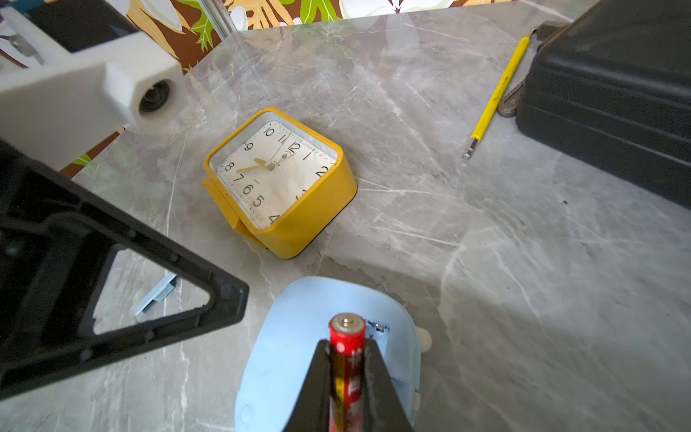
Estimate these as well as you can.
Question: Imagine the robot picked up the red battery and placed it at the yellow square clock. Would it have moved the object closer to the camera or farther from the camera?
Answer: farther

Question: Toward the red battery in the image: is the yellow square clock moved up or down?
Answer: down

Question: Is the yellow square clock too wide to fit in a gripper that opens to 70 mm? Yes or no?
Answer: yes

